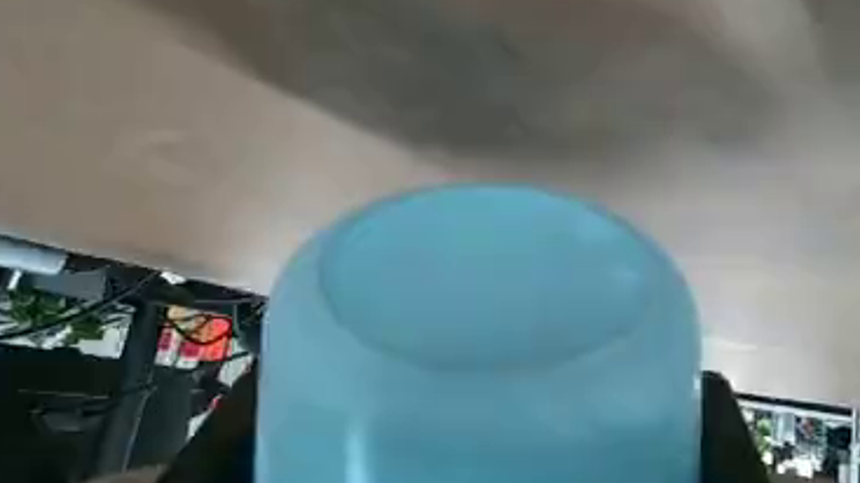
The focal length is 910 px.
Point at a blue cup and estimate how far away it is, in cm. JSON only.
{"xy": [476, 420], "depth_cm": 10.0}
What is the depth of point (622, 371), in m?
0.107
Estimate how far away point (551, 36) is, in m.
0.130
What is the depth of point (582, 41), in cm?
13.0
